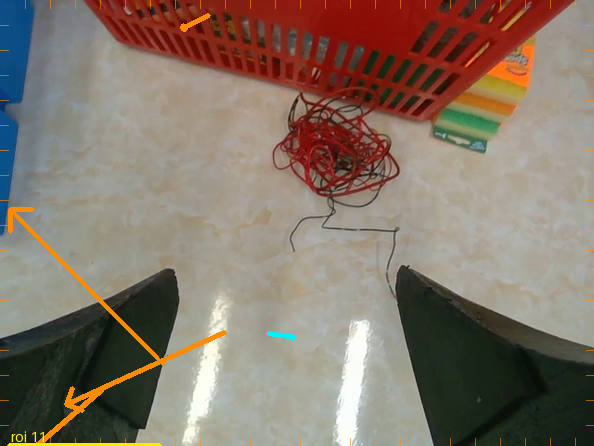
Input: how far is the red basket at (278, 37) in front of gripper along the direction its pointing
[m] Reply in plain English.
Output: The gripper's remaining advance to be level with the red basket at (278, 37) is 0.279 meters.
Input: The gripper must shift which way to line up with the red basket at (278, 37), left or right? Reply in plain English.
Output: For alignment with the red basket at (278, 37), the direction of travel is left.
